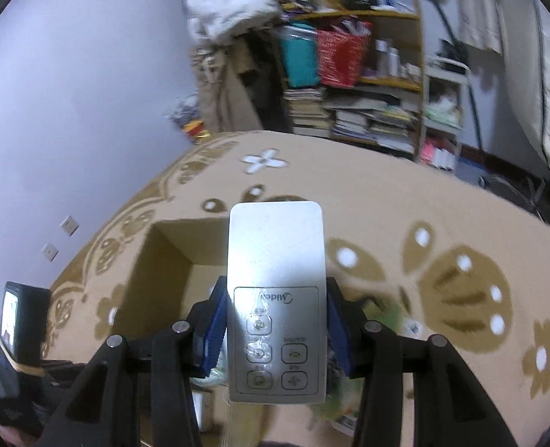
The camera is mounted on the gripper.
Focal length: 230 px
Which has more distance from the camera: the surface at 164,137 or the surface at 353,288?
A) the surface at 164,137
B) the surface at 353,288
A
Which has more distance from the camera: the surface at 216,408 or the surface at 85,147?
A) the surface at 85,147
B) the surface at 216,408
A
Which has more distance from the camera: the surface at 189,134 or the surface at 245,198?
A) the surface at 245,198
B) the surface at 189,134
B
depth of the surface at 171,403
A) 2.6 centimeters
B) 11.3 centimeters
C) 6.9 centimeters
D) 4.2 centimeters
D
